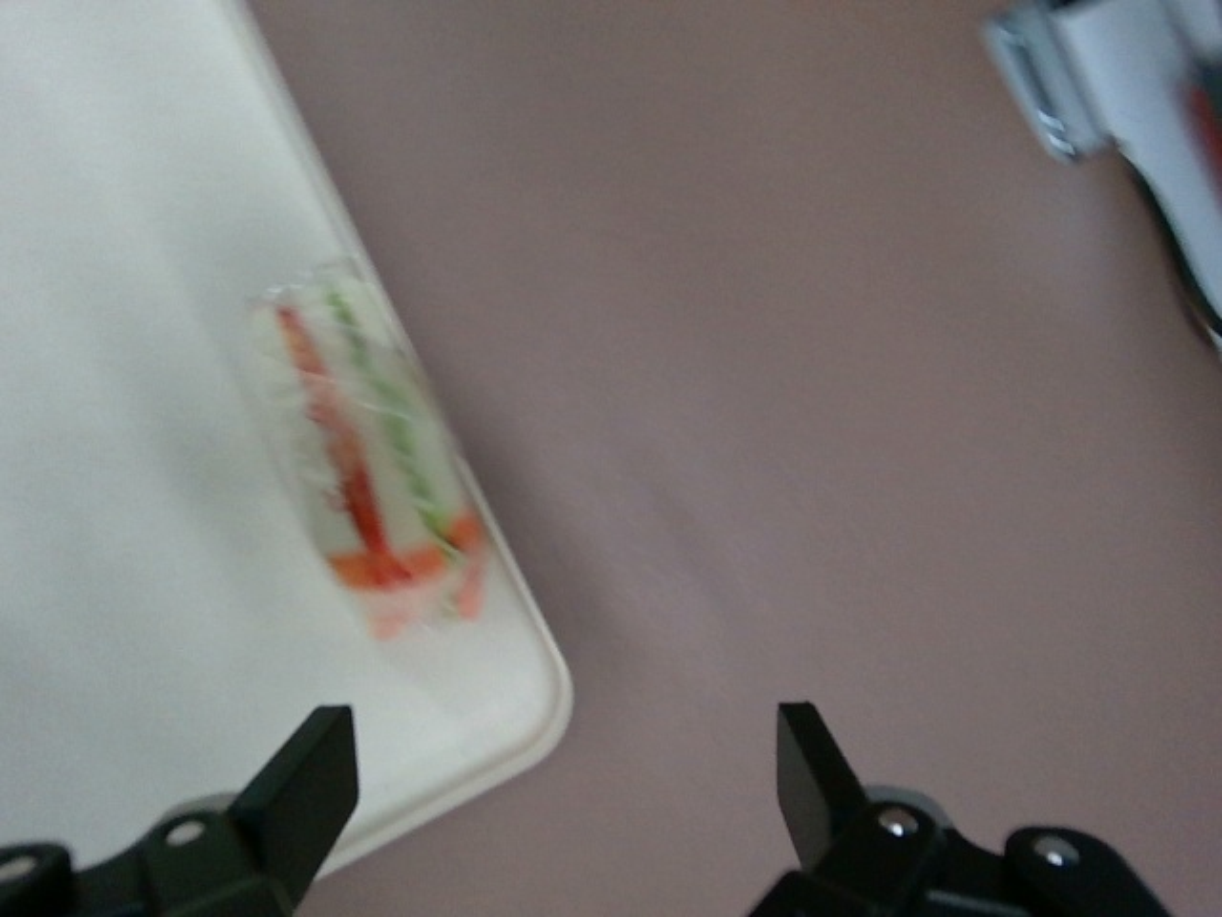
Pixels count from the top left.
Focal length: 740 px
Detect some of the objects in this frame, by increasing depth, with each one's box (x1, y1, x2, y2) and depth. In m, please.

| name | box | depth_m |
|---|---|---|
| clear plastic food package | [250, 262, 485, 640] | 0.250 |
| white plastic tray | [0, 0, 571, 867] | 0.299 |

